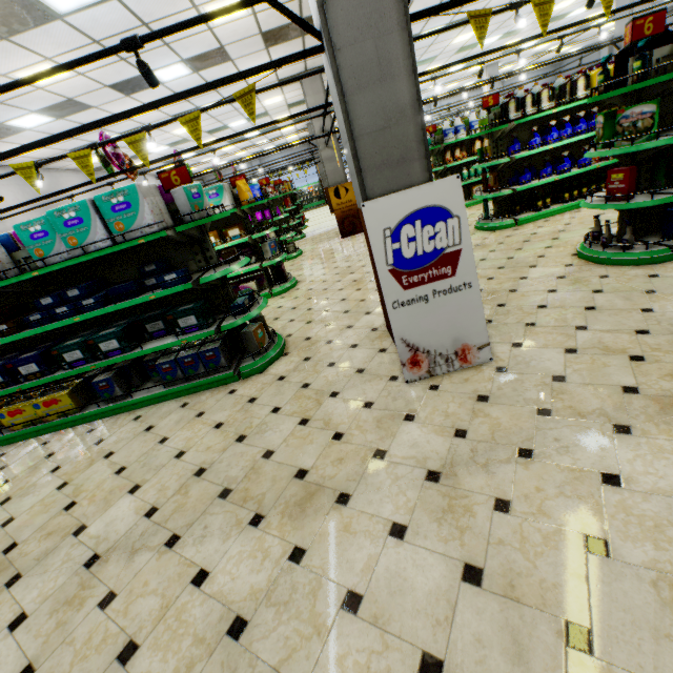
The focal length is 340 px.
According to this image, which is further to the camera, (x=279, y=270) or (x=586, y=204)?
(x=279, y=270)

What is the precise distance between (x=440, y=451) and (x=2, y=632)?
3.04 m

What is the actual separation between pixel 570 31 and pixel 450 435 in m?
23.2

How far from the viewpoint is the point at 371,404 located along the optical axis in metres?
3.12

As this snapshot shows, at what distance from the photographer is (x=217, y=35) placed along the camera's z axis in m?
6.65

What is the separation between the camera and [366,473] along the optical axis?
2432 millimetres

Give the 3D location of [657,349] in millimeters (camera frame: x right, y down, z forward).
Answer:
(2607, 107, 2730)

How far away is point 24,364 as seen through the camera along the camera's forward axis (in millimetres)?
4102

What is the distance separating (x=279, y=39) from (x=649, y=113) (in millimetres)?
7580

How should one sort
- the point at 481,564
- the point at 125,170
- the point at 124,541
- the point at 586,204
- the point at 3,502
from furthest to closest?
the point at 125,170
the point at 586,204
the point at 3,502
the point at 124,541
the point at 481,564

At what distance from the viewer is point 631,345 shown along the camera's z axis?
2.86 meters

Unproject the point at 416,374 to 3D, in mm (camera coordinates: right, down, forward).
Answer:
(773, 369, 3232)

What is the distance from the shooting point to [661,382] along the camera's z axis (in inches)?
95.6

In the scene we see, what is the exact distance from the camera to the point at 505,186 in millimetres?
6832

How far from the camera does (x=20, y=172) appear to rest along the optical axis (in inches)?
123

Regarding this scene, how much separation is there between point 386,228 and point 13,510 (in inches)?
172

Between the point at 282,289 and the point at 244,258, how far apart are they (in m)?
3.09

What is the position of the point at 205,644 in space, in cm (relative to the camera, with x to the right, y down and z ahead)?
(-68, 160, 175)

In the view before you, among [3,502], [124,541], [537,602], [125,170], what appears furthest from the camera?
[125,170]

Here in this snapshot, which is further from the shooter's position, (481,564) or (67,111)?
(67,111)

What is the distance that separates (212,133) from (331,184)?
265 inches

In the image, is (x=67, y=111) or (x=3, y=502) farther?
(x=67, y=111)

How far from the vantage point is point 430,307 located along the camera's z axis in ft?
10.1
